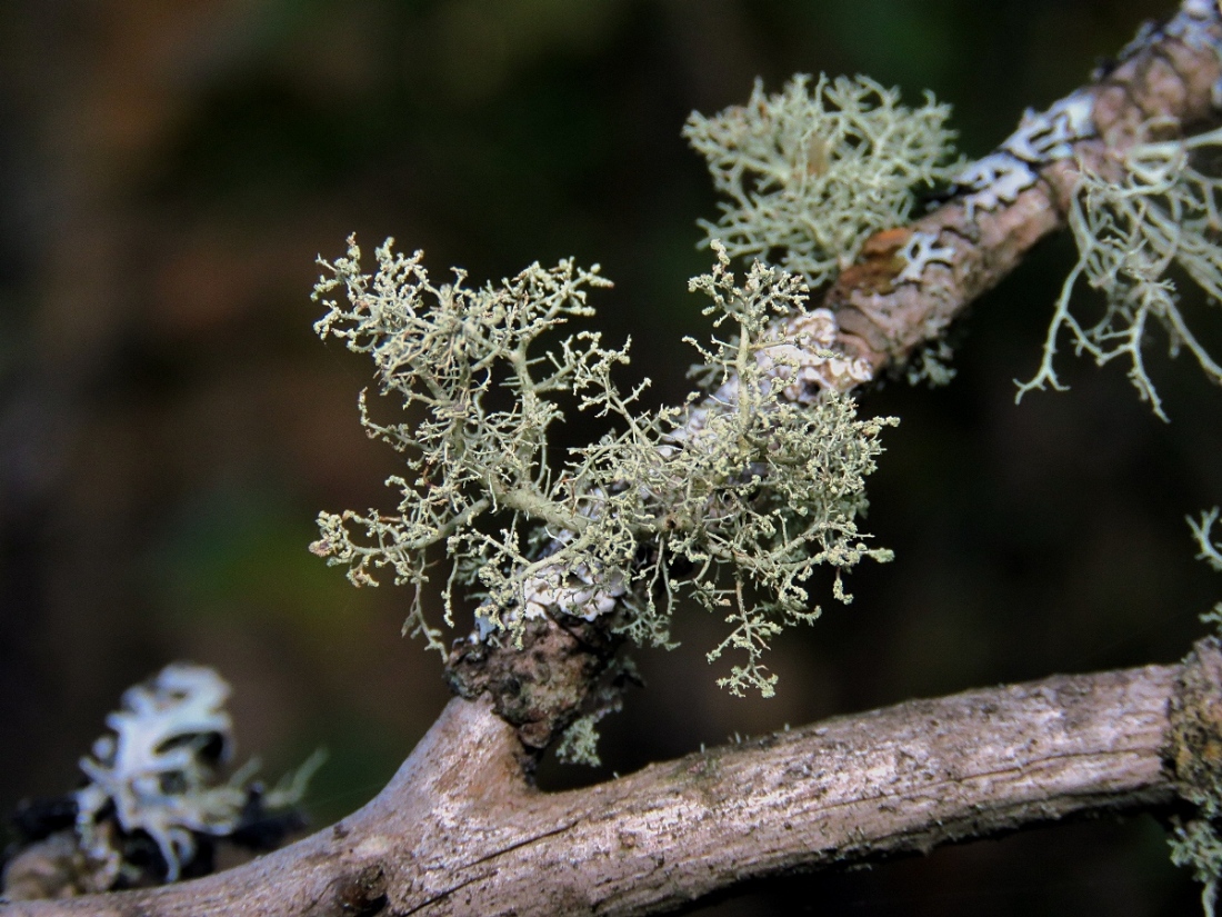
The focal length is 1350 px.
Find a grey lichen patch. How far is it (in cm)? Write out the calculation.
Location: (820, 170)
Endpoints: (700, 223), (952, 136)
Size in the image = √((952 − 700)² + (223 − 136)²) = 267 px
Actual size ≈ 2.2 cm
Distance from the camera = focal length × actual size ÷ size in the image = 1350 × 2.2 ÷ 267 = 11.1 cm
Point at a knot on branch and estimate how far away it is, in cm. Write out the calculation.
Location: (540, 675)
Endpoints: (449, 684), (620, 668)
Size in the image = √((620 − 449)² + (684 − 668)²) = 172 px
Actual size ≈ 1.2 cm
Distance from the camera = focal length × actual size ÷ size in the image = 1350 × 1.2 ÷ 172 = 9.4 cm
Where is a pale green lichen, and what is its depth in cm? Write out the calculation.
Location: (610, 491)
Endpoints: (317, 326), (889, 555)
Size in the image = √((889 − 317)² + (555 − 326)²) = 616 px
Actual size ≈ 4.1 cm
Distance from the camera = focal length × actual size ÷ size in the image = 1350 × 4.1 ÷ 616 = 9.0 cm
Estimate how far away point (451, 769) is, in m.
0.09
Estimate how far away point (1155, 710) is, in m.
0.09
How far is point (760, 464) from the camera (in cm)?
9.1
